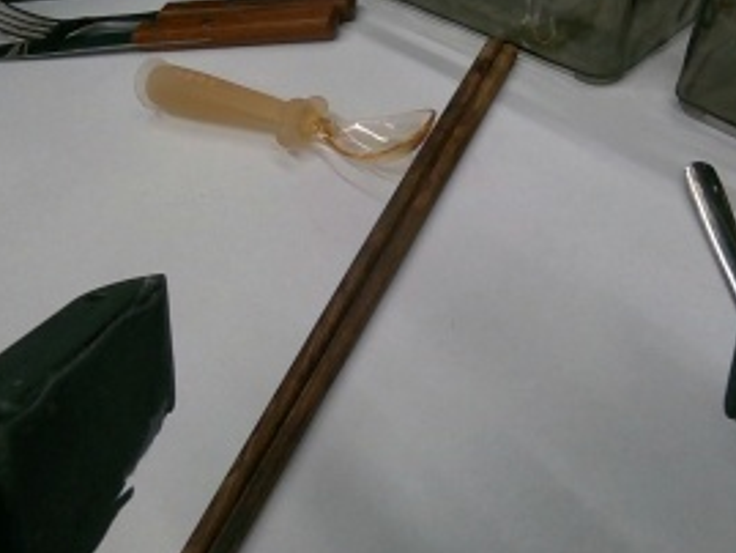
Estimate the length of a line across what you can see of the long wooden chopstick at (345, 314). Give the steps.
Physical size ≈ 1.2 cm
Opposite edges: (328, 304), (366, 326)
Size in pixels = sqrt((366 - 328)^2 + (326 - 304)^2) = 44 px
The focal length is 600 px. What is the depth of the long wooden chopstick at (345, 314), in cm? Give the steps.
Depth = focal length * physical size / size in pixels = 600 * 1.2 / 44 = 16.4 cm
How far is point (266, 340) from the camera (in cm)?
16.3
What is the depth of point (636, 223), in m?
0.174
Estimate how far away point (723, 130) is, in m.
0.195
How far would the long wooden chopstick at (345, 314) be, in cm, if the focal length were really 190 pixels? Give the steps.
Depth = focal length * physical size / size in pixels = 190 * 1.2 / 44 = 5.2 cm
